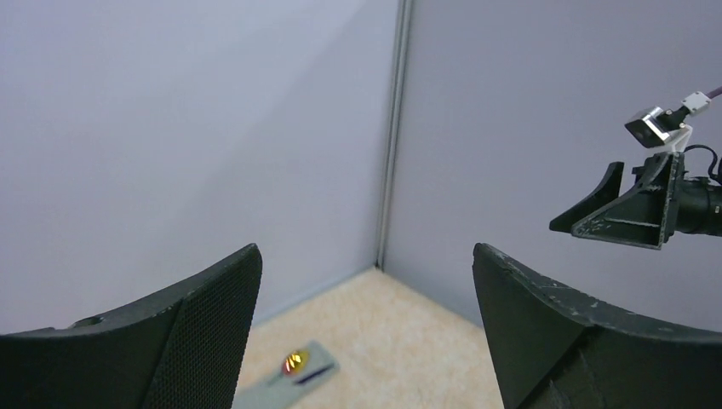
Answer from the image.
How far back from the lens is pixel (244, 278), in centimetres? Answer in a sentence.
In camera coordinates, pixel (244, 278) has a depth of 12.7 centimetres.

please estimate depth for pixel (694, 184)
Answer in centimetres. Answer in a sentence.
In camera coordinates, pixel (694, 184) has a depth of 39.9 centimetres.

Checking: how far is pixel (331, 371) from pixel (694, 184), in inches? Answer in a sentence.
The distance from pixel (331, 371) to pixel (694, 184) is 28.6 inches.

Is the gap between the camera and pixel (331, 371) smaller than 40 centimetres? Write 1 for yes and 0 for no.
0

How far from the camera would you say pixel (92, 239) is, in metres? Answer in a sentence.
Pixel (92, 239) is at a depth of 0.630 metres.

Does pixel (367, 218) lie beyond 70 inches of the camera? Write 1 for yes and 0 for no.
0

